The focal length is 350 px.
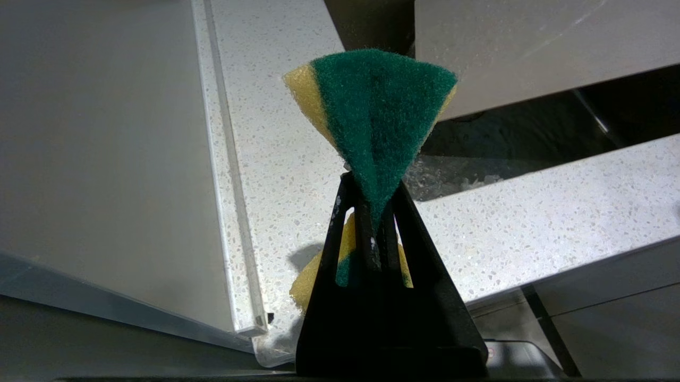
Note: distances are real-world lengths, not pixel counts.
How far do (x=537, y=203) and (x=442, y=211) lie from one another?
0.305ft

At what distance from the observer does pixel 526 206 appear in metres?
0.330

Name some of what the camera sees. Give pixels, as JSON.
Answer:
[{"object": "speckled countertop", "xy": [277, 159]}]

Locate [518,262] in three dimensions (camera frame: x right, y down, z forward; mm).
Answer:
(158, 60, 304)

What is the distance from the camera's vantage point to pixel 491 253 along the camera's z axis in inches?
12.19

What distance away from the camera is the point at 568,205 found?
1.081 ft

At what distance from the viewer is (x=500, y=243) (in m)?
0.314

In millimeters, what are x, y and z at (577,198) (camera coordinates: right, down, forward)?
(231, 4, 332)

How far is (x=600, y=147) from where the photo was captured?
0.625 metres

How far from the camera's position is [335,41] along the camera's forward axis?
0.450m

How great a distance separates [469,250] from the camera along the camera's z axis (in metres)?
0.312

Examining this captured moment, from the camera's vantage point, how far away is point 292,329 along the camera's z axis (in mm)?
282

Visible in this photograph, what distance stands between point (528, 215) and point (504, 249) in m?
0.044
